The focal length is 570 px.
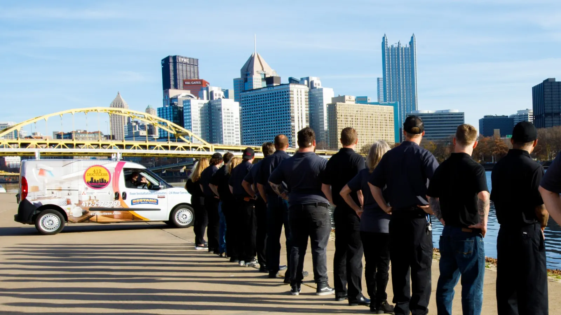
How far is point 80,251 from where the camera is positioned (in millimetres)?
10297

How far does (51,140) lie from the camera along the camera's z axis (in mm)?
78250

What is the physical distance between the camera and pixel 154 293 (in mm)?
6531

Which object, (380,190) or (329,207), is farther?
(329,207)

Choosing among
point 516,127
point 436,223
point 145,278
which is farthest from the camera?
point 436,223

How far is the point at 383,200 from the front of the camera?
5172 millimetres

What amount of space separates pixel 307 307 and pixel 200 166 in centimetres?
501

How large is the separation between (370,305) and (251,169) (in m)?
2.86

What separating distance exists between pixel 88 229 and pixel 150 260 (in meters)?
6.04

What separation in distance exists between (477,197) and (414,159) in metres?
0.70

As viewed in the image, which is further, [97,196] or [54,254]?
[97,196]

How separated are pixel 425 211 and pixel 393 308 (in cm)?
107

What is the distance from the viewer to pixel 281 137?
7.34m

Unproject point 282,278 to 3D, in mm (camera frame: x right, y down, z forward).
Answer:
(25, 1550, 7238)

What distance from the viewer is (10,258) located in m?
9.59

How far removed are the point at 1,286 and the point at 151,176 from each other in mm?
6542

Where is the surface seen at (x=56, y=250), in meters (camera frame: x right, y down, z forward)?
(-4.09, 1.71, 10.34)

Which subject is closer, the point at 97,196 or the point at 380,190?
the point at 380,190

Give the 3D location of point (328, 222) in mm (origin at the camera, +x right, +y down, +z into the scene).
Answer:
(527, 721, 6234)

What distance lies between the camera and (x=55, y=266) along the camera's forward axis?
28.3 ft

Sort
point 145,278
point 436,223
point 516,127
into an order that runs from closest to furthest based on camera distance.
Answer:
point 516,127 < point 145,278 < point 436,223

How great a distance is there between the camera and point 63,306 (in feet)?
19.8

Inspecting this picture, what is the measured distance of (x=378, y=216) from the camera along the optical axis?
5.37 m
